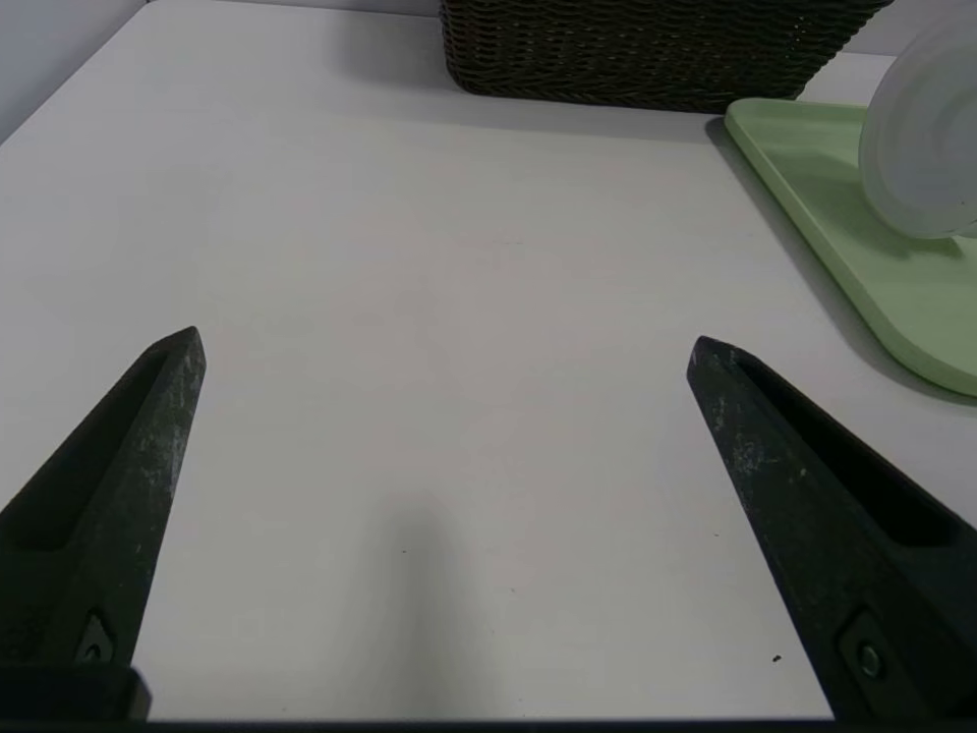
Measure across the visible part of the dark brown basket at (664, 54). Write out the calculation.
True span ≈ 24.1 cm
Edges: (446, 56), (831, 56)
Span in pixels = 831 − 446 = 385 px
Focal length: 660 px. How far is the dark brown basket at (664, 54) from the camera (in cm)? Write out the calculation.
Distance = focal length × true span / span in pixels = 660 × 24.1 / 385 = 41.3 cm
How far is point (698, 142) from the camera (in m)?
0.413
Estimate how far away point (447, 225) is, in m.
0.324
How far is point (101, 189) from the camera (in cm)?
33.0
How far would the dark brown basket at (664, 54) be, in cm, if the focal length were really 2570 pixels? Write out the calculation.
Distance = focal length × true span / span in pixels = 2570 × 24.1 / 385 = 160.9 cm
